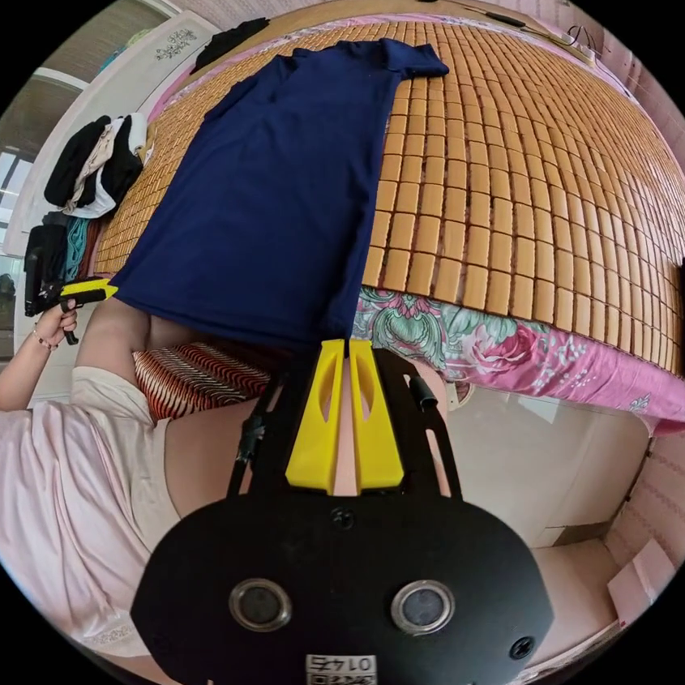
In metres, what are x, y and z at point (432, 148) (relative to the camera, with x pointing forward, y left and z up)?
(0.186, -0.100, 0.215)

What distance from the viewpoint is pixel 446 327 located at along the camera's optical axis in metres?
0.194

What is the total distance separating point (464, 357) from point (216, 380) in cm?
40.9

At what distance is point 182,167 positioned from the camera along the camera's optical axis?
311 mm

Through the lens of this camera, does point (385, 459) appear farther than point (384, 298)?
No

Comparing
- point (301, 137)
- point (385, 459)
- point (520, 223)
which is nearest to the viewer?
point (385, 459)

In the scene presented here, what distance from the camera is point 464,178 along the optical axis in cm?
17.7

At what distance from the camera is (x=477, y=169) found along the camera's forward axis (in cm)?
17.2

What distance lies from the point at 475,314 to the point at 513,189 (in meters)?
0.146

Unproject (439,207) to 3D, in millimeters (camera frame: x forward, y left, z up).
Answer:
(187, -94, 130)

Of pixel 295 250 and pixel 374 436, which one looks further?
pixel 295 250

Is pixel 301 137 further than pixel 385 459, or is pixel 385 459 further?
pixel 301 137

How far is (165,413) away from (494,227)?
52.3 centimetres

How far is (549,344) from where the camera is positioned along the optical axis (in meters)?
0.159

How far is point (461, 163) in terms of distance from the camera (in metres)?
0.177

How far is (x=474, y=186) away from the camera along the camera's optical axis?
17.5 cm

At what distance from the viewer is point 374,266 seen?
0.675 feet

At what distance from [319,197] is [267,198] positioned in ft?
0.239

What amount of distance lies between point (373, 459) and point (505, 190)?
0.266 m

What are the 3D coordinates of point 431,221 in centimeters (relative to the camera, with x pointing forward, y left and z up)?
(18.9, -8.5, 11.5)

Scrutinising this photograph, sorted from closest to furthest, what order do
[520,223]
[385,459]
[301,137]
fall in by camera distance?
[385,459] < [520,223] < [301,137]

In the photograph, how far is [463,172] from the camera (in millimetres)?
177

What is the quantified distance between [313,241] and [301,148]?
5.82 inches
